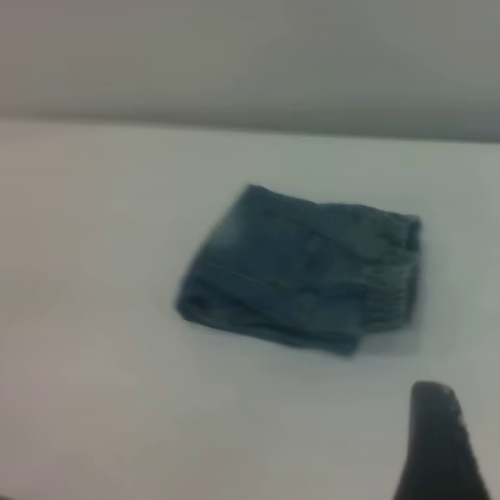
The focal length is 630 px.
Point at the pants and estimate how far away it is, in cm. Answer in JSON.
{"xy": [293, 270], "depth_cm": 65.9}
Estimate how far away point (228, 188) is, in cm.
83.3
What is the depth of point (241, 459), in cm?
60.7
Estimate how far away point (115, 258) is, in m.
0.788
